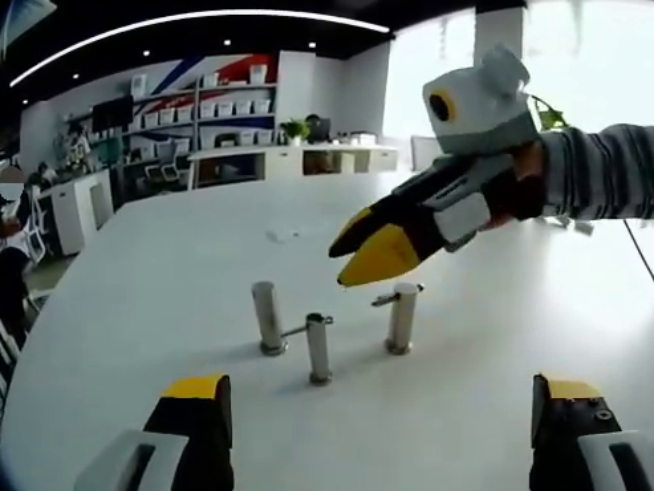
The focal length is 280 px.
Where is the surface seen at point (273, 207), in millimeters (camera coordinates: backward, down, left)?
(-682, -93, 132)

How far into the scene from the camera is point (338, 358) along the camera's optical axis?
0.234 meters

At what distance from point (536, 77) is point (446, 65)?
1377 mm

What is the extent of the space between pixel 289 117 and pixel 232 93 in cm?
123.9

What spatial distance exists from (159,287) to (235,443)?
0.858 ft

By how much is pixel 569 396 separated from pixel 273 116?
545.7cm

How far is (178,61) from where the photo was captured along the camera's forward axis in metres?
4.010

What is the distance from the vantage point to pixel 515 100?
0.137 metres

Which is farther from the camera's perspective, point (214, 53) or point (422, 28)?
point (214, 53)

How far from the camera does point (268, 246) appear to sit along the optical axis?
0.465m

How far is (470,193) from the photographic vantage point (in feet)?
0.507

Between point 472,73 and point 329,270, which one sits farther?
point 329,270

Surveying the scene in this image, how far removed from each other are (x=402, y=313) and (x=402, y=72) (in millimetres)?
4534

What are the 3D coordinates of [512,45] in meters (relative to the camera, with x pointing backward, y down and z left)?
(-1.810, -2.057, -1.720)

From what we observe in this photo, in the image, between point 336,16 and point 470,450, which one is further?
point 336,16

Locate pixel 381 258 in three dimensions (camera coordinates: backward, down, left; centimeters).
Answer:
(-17.6, 0.8, -3.4)

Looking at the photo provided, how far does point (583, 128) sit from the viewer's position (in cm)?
149.8

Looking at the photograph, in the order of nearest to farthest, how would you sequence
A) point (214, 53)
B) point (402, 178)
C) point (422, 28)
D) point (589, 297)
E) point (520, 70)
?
point (520, 70), point (589, 297), point (402, 178), point (422, 28), point (214, 53)

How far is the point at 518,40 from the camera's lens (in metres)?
1.733

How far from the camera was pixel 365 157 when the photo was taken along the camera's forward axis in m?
3.378

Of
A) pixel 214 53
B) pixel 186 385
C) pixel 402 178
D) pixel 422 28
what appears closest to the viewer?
pixel 186 385

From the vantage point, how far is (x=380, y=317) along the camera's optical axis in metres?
0.286

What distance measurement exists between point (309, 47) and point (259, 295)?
6.065m
